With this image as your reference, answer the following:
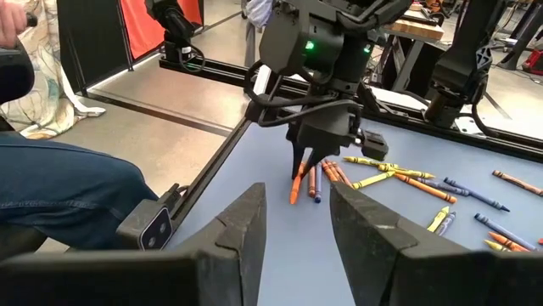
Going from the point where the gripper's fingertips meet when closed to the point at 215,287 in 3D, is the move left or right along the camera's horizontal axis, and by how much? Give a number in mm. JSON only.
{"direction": "left", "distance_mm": 19}

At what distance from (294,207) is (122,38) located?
7.977ft

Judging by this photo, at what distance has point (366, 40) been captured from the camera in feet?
0.937

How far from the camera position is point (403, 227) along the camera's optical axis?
0.068 m

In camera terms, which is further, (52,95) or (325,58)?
(52,95)

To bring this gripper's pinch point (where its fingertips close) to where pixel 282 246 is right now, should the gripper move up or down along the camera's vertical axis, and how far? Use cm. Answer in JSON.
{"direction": "down", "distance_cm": 9.1}

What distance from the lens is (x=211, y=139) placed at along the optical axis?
70.46 inches

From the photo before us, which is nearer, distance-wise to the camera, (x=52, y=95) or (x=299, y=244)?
(x=299, y=244)

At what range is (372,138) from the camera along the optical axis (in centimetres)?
36.2

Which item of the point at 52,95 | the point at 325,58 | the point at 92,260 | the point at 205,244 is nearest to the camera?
the point at 92,260

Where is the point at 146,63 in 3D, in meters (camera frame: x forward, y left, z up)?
(2.628, 1.174, 0.843)

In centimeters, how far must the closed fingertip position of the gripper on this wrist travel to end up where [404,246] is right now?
5.3

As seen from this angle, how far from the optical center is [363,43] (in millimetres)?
288

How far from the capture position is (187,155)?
5.382 feet

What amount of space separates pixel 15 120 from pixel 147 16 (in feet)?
4.657

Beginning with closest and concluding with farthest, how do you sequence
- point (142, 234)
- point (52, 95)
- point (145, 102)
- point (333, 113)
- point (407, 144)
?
point (142, 234) < point (333, 113) < point (407, 144) < point (52, 95) < point (145, 102)

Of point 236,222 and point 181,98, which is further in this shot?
point 181,98

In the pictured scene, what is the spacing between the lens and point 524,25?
356.1 cm

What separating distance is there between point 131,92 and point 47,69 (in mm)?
676

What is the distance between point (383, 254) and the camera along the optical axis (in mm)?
65

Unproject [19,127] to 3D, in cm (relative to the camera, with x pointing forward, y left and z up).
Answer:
(150.9, 138.1, 12.9)

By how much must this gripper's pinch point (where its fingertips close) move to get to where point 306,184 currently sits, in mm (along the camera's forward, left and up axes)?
(297, -45, -29)

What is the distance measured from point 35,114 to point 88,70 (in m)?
0.602

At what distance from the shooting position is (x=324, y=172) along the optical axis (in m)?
0.436

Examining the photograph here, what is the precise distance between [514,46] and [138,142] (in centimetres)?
465.2

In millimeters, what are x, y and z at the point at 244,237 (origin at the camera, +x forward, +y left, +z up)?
(65, 6, -20)

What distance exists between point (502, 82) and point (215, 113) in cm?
357.2
